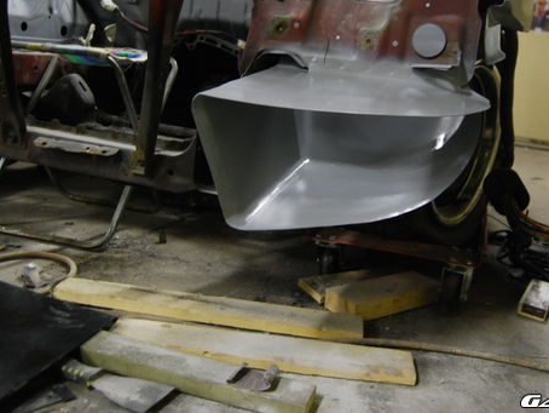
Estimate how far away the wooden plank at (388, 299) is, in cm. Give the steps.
Endpoints: (324, 307), (439, 282)
Physical size ≈ 21.8 cm
Size in pixels = √((439 - 324)² + (307 - 282)²) = 118 px
Focal length ≈ 580 px
Distance = focal length × physical size / size in pixels = 580 × 21.8 / 118 = 107.2 cm
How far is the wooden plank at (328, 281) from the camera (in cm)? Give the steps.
Endpoints: (299, 287), (382, 273)
Physical size ≈ 16.6 cm
Size in pixels = √((382 - 299)² + (287 - 273)²) = 84 px
Distance = focal length × physical size / size in pixels = 580 × 16.6 / 84 = 114.6 cm
